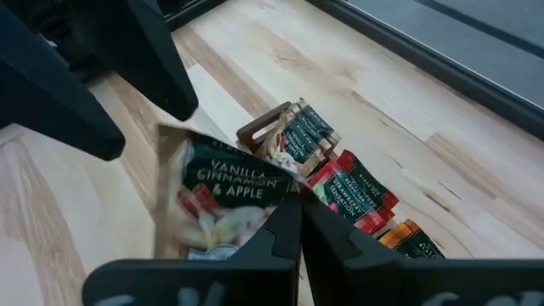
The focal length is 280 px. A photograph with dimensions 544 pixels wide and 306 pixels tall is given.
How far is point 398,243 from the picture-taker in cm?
21.8

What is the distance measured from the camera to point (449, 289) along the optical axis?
36 millimetres

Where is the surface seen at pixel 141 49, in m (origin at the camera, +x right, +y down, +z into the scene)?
(-0.046, -0.037, 0.096)

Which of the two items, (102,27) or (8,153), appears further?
(8,153)

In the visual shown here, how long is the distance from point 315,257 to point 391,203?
0.179 meters

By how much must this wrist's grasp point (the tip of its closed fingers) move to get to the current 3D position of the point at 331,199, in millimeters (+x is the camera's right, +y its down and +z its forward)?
(41, 21, 139)

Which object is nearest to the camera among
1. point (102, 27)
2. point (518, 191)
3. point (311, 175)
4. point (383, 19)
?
point (102, 27)

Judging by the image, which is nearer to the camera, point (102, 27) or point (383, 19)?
point (102, 27)

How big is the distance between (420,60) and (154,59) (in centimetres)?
39.0

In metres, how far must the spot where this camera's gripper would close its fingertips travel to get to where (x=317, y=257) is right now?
0.032

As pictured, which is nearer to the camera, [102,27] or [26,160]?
[102,27]

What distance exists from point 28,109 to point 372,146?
323 mm

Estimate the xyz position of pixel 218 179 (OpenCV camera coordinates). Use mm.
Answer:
(-21, 9, 106)

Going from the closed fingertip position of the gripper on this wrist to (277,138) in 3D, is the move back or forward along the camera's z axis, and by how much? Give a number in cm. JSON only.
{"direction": "forward", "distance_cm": 18.2}

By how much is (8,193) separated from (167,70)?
420 mm

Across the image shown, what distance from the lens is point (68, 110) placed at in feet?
0.229

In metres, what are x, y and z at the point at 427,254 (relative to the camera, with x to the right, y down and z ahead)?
(0.119, 0.076, 0.211)

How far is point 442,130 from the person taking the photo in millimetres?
336

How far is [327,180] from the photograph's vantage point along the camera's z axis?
0.821 ft

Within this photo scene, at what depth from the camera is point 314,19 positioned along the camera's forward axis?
0.464m

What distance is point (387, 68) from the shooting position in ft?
1.289

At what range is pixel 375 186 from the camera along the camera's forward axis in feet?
0.794

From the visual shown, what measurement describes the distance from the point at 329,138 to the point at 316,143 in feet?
0.044

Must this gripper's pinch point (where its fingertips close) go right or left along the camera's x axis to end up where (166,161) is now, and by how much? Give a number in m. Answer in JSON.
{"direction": "left", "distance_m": 0.051}

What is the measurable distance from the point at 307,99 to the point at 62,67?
0.332 meters

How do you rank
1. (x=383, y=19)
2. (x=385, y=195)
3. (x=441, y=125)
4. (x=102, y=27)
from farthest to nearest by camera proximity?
(x=383, y=19) → (x=441, y=125) → (x=385, y=195) → (x=102, y=27)

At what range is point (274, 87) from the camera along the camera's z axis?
1.312 ft
